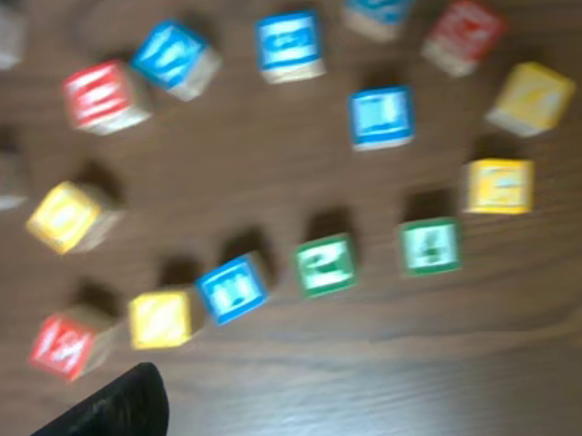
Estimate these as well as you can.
Input: To slide the cube at pixel (288,33) toward the wooden block at pixel (75,217), which way do I push it, left or right, from the camera's view?
Output: left
Input: Which piece, left or right, would the wooden block at pixel (75,217) land in if the picture were sliced top to bottom at a point between the wooden block at pixel (75,217) and the cube at pixel (288,33)?
Output: left
